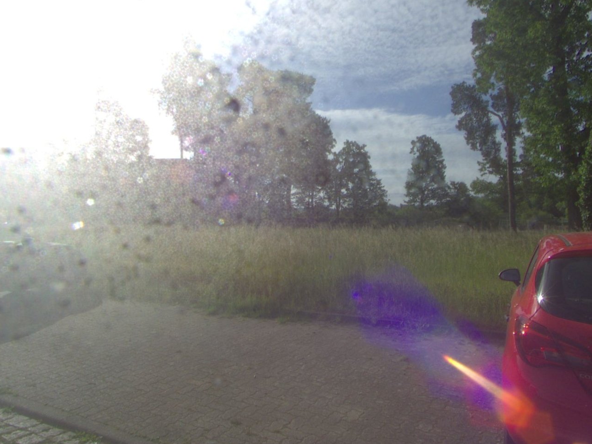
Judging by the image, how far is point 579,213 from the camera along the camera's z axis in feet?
83.7

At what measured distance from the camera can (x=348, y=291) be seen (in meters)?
8.07

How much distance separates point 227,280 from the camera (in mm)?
9045

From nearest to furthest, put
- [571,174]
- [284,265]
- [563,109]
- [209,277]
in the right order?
[284,265], [209,277], [563,109], [571,174]

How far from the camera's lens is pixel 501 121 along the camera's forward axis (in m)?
41.5

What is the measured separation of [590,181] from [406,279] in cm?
1847

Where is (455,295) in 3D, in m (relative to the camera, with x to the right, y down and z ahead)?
(2.51, 1.12, 7.22)

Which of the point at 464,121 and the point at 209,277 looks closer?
the point at 209,277

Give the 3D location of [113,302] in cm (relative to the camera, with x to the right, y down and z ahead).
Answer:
(-353, 150, 866)

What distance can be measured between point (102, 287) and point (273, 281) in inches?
156

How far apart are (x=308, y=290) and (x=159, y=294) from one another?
10.4 ft

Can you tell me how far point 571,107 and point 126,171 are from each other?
59167 millimetres

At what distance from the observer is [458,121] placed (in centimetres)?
4469

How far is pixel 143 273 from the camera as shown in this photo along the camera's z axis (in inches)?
394

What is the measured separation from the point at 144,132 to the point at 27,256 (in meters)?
68.0

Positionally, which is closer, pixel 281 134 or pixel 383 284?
pixel 383 284

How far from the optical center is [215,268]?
10.0 meters

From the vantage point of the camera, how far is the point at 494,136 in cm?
4366

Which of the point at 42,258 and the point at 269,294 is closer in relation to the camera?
the point at 269,294

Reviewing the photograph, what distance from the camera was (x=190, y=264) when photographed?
10.5 meters

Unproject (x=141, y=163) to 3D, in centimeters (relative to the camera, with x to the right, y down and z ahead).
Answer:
(-2338, -843, 6770)

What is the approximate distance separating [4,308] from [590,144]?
23607mm

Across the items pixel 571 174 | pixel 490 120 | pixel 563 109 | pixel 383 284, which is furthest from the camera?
pixel 490 120
